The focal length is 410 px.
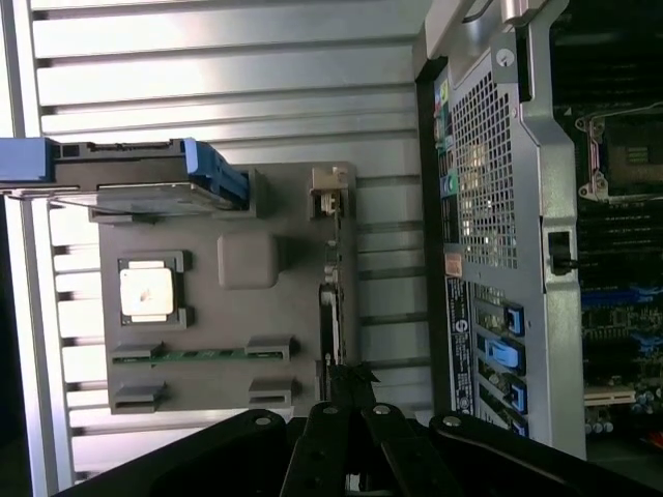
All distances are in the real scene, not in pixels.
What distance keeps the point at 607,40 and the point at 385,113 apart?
7.34 inches

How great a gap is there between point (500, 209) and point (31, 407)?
0.406 meters

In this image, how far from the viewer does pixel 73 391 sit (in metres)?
0.355

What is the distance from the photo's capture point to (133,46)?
0.347 meters

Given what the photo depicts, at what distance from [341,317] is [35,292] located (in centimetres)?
27.2

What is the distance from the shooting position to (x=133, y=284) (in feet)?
1.079

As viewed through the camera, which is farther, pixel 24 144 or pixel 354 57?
pixel 354 57

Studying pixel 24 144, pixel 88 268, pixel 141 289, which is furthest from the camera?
pixel 88 268

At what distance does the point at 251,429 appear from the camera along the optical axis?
0.095 meters

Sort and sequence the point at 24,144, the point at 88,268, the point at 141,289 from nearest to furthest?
the point at 24,144, the point at 141,289, the point at 88,268

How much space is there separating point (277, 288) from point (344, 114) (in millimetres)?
160

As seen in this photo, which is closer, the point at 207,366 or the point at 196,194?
the point at 196,194

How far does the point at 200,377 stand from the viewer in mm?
345

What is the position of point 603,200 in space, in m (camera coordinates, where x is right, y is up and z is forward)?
(0.225, 0.044, 0.333)

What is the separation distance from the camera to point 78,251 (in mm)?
350

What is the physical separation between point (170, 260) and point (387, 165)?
0.199 metres

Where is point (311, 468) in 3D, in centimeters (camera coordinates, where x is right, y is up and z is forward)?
(-0.4, -4.2, 7.9)

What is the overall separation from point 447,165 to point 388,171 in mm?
54

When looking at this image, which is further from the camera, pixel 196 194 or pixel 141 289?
pixel 141 289

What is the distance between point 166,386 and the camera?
346 millimetres

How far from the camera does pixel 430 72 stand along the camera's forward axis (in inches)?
12.44

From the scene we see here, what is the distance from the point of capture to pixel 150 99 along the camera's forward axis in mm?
349

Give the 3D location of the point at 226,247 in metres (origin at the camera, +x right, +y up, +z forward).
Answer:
(-0.053, 0.003, 0.206)
